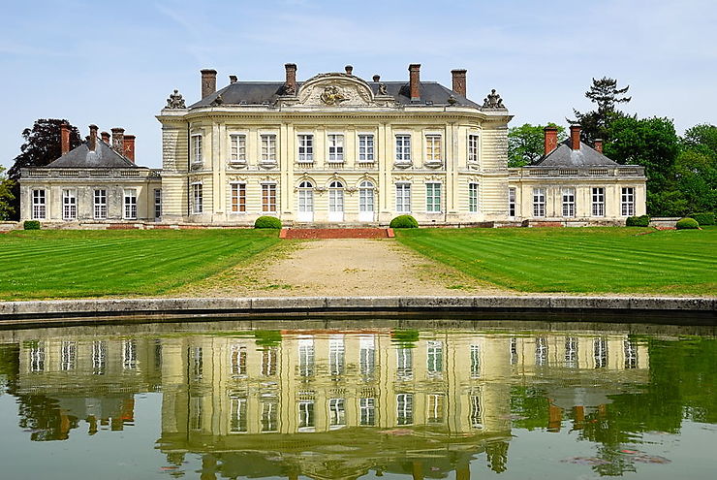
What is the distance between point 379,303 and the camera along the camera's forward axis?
48.8 feet

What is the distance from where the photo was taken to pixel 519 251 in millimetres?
28234

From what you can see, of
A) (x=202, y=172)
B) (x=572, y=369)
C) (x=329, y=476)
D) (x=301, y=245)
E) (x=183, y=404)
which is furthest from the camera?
(x=202, y=172)

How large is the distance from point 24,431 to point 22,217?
2140 inches

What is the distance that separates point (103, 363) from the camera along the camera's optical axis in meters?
10.1

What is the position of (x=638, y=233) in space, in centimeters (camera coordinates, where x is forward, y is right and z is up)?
(4131, 1354, 33)

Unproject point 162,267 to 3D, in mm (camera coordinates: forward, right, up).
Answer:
(22125, -5091, -704)

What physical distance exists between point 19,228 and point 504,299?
40203mm

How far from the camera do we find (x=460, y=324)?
13602mm

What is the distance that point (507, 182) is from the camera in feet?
183

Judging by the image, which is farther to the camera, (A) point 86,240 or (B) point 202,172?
(B) point 202,172

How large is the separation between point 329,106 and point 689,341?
43.1 metres

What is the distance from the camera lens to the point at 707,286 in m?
16.5

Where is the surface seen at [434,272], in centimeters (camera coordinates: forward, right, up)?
(2134, 190, -80)

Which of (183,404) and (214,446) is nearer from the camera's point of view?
(214,446)

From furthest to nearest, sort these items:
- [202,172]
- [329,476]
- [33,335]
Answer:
[202,172]
[33,335]
[329,476]

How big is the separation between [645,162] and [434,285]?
54.8m

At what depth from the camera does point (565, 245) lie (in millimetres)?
31750

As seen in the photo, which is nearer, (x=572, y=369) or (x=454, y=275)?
(x=572, y=369)

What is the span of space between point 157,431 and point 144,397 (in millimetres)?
1358

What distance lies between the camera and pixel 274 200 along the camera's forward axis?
5372 centimetres

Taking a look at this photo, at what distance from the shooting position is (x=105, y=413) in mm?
7508

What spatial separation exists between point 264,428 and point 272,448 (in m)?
0.59
